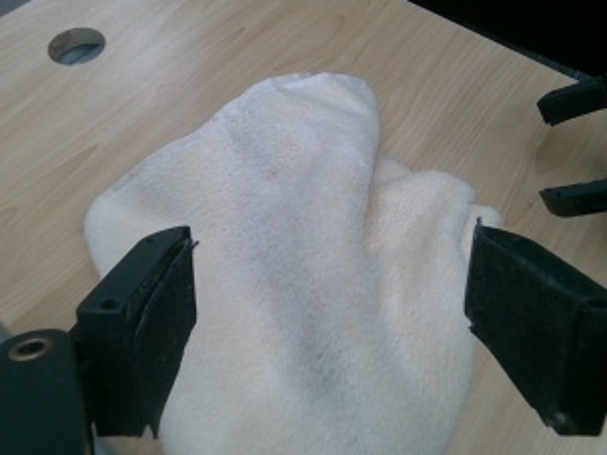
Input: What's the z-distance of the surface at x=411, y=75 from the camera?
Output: 38.0cm
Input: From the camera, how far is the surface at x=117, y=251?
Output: 25.6cm
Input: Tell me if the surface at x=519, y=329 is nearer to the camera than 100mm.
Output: Yes
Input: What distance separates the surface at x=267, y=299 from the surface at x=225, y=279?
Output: 2.6cm
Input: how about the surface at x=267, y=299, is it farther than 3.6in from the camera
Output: Yes
